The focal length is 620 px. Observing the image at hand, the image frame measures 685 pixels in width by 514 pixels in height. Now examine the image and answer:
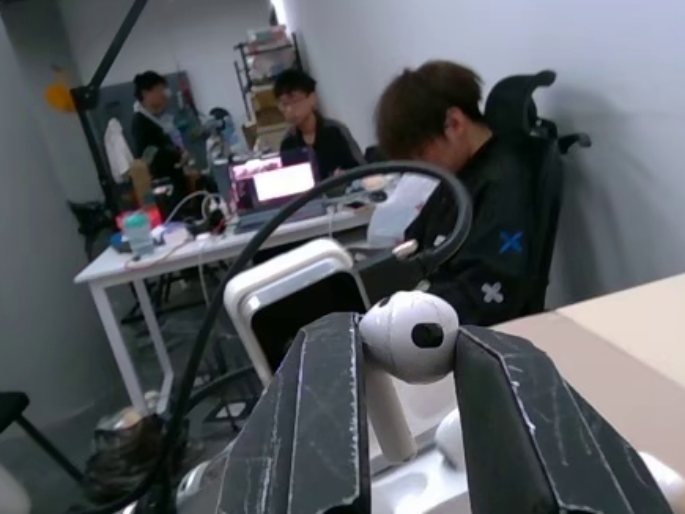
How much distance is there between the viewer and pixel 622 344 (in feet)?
2.121

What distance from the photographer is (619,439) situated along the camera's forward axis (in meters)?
0.066

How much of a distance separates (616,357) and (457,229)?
1.501 ft

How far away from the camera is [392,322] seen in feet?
0.323

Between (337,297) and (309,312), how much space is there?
0.011m

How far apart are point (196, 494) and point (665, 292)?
657 millimetres

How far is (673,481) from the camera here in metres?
0.370

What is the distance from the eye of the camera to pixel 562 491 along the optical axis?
59 mm

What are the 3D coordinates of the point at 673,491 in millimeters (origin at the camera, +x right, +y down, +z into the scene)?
(204, 144, 366)

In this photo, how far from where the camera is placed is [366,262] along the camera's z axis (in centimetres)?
23.1

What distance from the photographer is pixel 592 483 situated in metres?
0.060

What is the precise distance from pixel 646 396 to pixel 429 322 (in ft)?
1.707

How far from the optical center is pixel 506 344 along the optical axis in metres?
0.083

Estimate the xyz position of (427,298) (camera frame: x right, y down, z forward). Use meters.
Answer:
(0.014, 0.007, 0.101)

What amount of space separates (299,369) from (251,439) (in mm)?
13

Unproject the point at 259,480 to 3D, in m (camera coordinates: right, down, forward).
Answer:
(-0.008, 0.022, 0.060)

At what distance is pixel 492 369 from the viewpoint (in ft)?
0.255

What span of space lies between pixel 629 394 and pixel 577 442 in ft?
1.794
